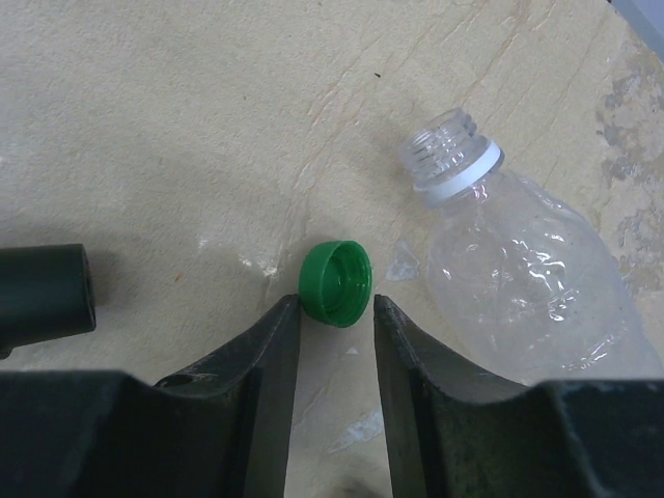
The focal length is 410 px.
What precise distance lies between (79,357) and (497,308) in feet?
0.454

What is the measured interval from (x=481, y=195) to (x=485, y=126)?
0.237ft

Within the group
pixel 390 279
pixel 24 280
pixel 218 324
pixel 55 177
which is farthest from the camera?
pixel 390 279

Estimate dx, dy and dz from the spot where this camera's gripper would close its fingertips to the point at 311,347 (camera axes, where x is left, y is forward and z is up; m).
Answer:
(0.010, 0.009, -0.018)

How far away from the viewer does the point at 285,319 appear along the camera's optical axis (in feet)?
0.383

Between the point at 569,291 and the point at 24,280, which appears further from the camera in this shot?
the point at 569,291

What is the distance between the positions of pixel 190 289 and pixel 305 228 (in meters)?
0.046

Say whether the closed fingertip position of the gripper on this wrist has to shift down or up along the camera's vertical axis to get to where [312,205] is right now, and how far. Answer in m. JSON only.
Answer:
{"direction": "up", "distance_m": 0.037}

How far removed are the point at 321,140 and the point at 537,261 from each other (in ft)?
0.288

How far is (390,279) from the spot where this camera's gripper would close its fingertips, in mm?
32

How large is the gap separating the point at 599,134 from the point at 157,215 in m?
0.229

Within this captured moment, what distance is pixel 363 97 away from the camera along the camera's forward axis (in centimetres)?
16.1

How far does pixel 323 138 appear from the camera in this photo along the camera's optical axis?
0.508ft

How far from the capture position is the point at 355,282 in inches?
6.16

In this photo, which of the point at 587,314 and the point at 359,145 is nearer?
the point at 587,314

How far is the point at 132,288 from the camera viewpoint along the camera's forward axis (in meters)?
0.130

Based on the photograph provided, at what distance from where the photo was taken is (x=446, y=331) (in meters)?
0.186

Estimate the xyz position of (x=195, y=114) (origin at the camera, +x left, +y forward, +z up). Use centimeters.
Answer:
(4.8, 13.5, 4.7)

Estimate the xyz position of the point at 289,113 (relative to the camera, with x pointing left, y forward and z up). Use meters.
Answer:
(0.018, 0.149, 0.052)

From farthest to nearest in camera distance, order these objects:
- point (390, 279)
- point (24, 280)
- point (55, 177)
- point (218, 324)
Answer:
point (390, 279)
point (218, 324)
point (55, 177)
point (24, 280)

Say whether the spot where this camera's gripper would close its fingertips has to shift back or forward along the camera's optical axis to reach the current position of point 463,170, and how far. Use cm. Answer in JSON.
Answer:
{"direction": "back", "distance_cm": 2.1}

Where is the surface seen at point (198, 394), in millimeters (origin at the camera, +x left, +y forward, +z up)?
(22, 63, -22)

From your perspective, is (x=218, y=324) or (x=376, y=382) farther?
(x=376, y=382)

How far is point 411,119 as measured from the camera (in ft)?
0.560

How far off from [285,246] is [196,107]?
0.056 meters

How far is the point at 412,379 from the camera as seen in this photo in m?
0.076

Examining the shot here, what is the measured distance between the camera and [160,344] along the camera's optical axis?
0.443 feet
